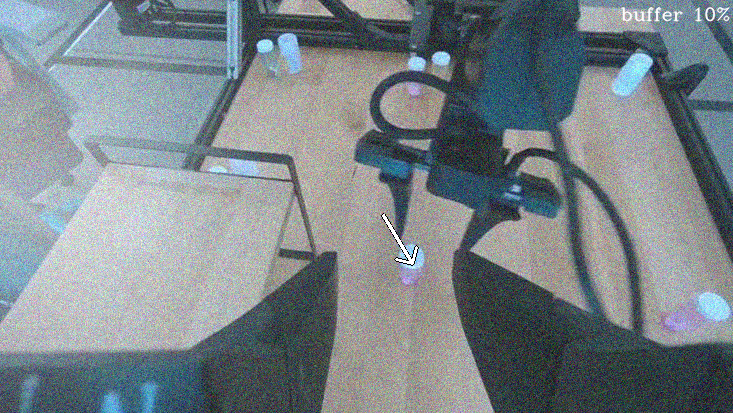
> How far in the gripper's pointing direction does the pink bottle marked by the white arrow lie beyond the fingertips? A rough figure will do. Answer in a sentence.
In the pointing direction, the distance still to close between the jaws and the pink bottle marked by the white arrow is 26 centimeters.
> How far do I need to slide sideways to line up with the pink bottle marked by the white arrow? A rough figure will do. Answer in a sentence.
Centering the tool tip on the pink bottle marked by the white arrow calls for a sideways translation of 4 centimeters to the right.
